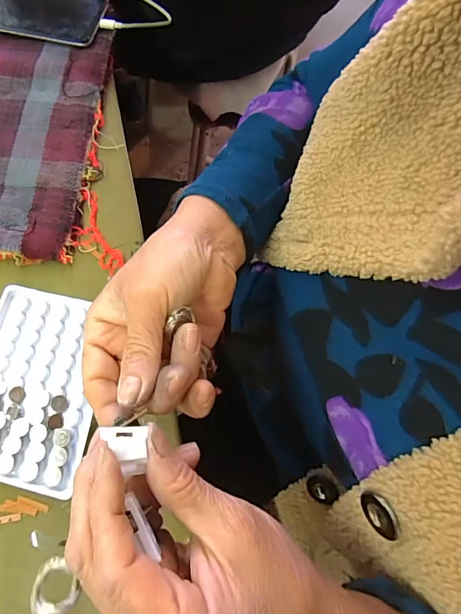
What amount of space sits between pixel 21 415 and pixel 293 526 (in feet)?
0.879

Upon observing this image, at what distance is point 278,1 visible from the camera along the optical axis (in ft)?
2.024

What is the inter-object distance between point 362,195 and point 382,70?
6.6 centimetres

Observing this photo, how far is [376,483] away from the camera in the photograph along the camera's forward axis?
27.0 cm

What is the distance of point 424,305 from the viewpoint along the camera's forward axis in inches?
9.50

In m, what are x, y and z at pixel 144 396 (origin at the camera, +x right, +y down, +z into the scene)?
(-0.046, 0.042, 0.204)

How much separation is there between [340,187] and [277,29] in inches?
22.61

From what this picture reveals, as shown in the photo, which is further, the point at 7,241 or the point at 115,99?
the point at 115,99

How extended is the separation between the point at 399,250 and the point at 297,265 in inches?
2.72

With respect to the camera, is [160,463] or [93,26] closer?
[160,463]

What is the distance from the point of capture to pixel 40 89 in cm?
34.3

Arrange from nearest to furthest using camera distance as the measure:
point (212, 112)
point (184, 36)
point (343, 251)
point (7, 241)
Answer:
1. point (343, 251)
2. point (7, 241)
3. point (184, 36)
4. point (212, 112)

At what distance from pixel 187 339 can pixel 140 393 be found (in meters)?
0.037

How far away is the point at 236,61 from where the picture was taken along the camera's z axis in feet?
2.294

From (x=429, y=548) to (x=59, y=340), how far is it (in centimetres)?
24.7

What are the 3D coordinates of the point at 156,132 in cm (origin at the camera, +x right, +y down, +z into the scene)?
(-24.5, -56.1, 120.4)

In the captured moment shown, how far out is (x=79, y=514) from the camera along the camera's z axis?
0.177 metres

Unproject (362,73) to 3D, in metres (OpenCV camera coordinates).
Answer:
(0.068, -0.129, 0.225)

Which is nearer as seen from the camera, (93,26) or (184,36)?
(93,26)

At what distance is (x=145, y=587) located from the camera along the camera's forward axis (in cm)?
15.9

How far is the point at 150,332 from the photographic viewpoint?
0.694ft

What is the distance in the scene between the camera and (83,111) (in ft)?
1.124

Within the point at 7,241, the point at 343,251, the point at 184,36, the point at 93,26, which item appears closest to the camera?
the point at 343,251
